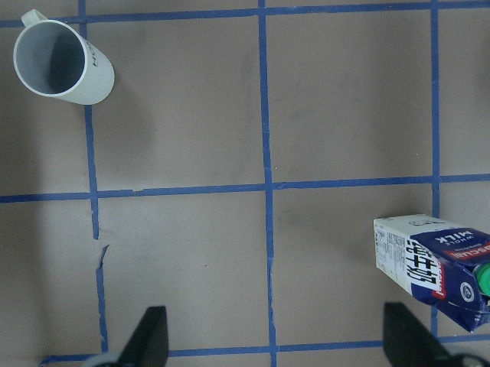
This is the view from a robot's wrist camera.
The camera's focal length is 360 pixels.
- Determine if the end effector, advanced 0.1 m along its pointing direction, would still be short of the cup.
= Yes.
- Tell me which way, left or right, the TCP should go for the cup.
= left
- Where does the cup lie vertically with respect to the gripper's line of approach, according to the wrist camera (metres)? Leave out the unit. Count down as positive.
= -0.179
